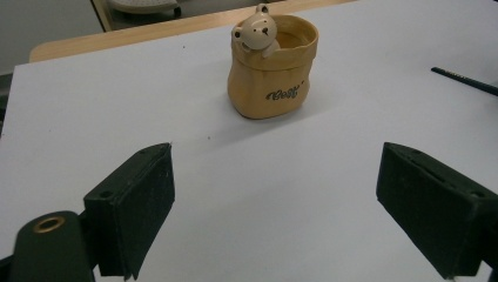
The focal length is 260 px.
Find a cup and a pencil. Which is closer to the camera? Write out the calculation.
Cup: at (273, 67), depth ≈ 21.7 cm
Pencil: at (464, 81), depth ≈ 31.2 cm
Compare the depths: 21.7 < 31.2
Answer: cup
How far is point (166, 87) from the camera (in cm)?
29.4
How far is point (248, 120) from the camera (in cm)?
26.2
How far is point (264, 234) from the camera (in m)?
0.19
